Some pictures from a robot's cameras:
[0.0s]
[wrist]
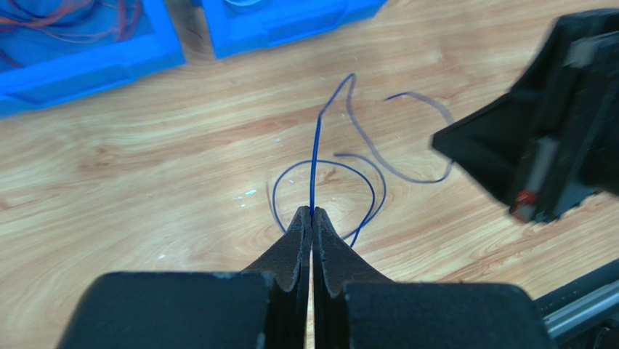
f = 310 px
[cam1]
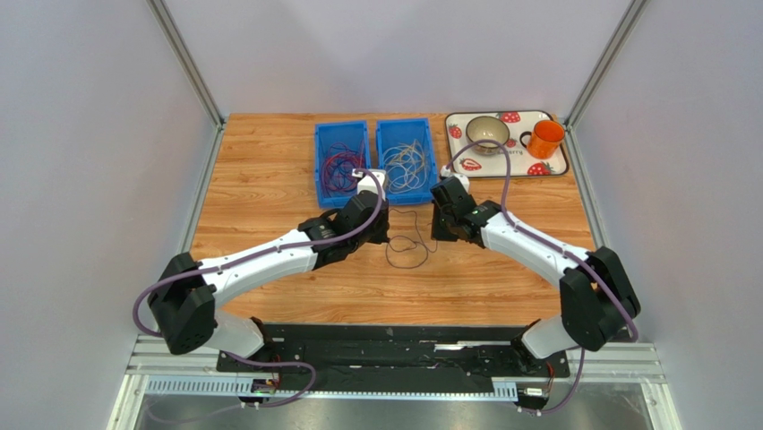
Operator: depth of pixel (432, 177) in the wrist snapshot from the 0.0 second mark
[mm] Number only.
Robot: 328
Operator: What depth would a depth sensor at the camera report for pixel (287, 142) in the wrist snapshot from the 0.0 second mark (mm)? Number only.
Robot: 293
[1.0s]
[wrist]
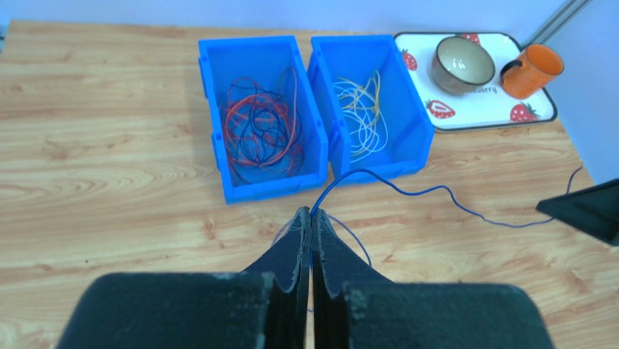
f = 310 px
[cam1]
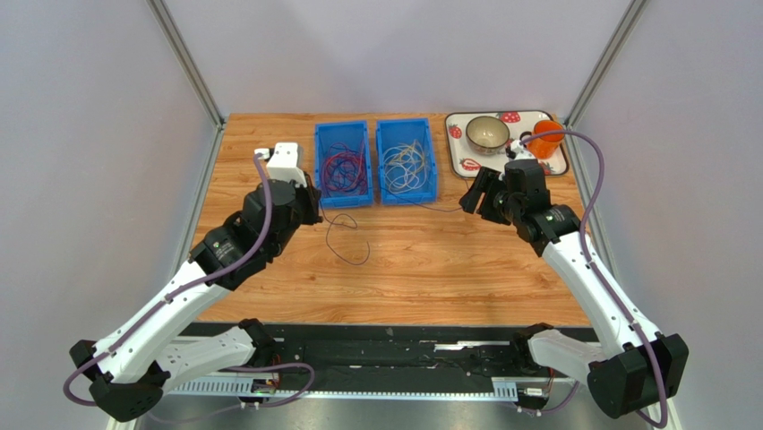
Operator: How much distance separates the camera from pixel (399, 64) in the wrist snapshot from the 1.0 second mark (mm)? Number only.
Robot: 534
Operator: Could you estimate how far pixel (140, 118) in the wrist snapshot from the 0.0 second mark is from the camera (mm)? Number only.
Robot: 263
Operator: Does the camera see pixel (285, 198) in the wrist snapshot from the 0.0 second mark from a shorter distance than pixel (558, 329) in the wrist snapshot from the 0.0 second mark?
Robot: yes
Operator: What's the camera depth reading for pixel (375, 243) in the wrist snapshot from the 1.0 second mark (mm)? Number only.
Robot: 512
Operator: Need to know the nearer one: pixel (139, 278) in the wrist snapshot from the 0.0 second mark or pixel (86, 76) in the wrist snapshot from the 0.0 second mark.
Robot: pixel (139, 278) in the wrist snapshot from the 0.0 second mark
